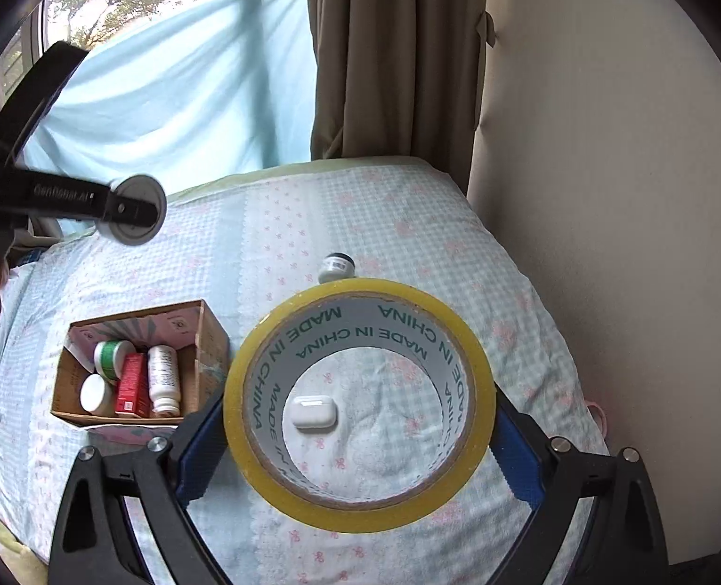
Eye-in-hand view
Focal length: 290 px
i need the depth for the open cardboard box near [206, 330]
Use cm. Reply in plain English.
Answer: Maybe 33.7 centimeters.
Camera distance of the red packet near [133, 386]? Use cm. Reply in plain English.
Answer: Somewhere near 32.1 centimeters.
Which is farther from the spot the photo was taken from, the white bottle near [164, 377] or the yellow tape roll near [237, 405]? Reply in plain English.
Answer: Farther: the white bottle
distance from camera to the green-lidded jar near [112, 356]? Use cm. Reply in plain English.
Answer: About 31.8 centimeters.
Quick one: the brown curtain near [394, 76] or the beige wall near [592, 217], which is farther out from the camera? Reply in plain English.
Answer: The brown curtain sits farther back.
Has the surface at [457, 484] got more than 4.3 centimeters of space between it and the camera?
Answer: yep
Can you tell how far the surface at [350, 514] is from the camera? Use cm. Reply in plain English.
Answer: 6.8 centimeters from the camera.
